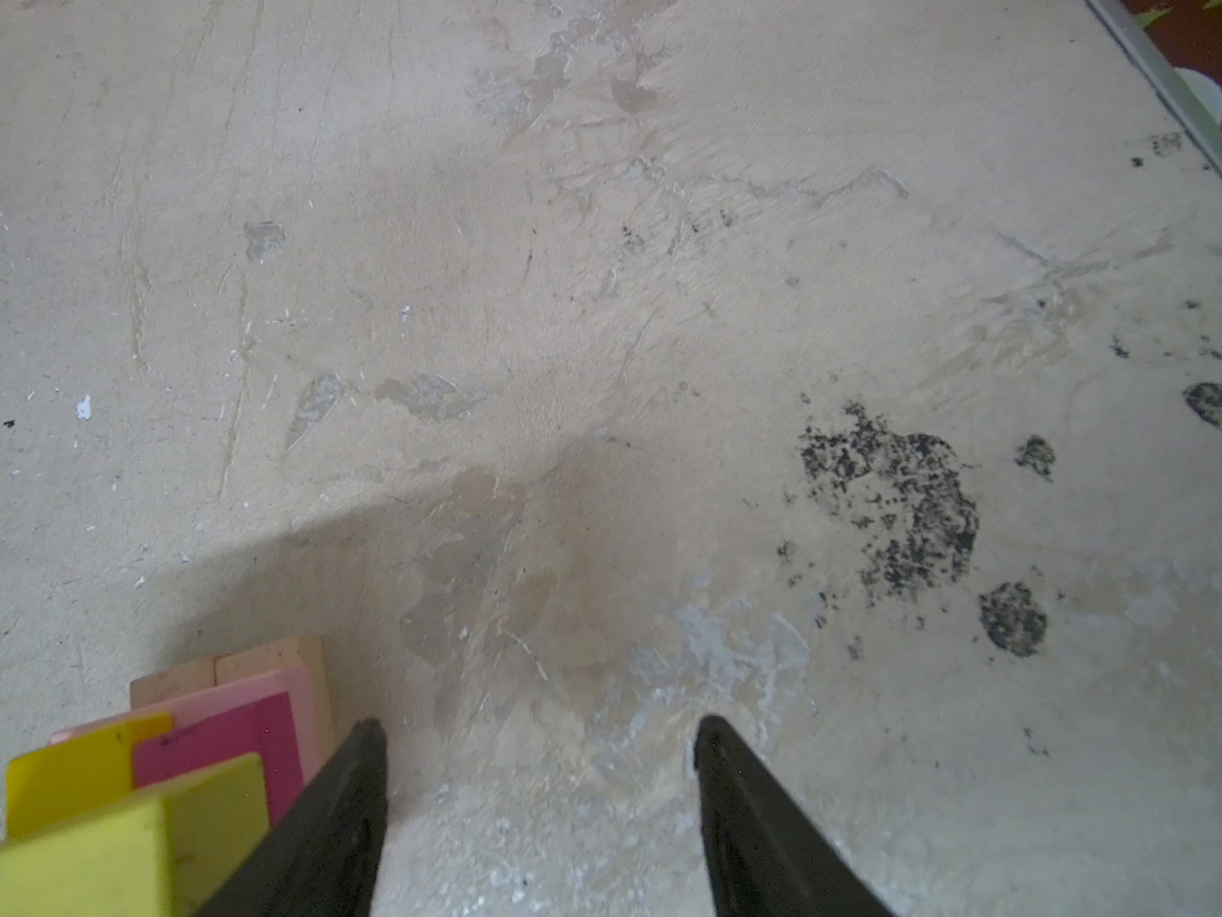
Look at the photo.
1. In the picture, is moving to the yellow cube at (139, 857) from the centre a move towards or away from the left edge?
[1] towards [2] away from
1
2. In a swap of the dark stain at (1015, 622) and the yellow cube at (139, 857), is the yellow cube at (139, 857)'s trip across the image toward the left or right?
[1] left [2] right
2
3. Subtracting the camera distance of the yellow cube at (139, 857) from that of the dark stain at (1015, 622), is the result negative or positive?
[1] positive [2] negative
1
